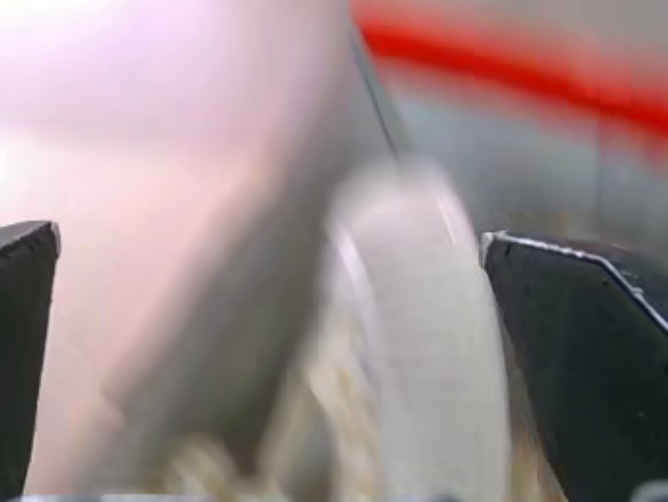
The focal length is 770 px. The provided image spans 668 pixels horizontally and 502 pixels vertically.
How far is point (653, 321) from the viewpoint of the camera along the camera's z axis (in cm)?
7.3

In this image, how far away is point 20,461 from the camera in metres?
0.077

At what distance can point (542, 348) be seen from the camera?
0.308 ft

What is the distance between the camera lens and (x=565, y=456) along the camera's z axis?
3.53 inches

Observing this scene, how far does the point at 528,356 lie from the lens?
9.8cm

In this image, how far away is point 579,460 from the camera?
0.087 meters

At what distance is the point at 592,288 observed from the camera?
82mm
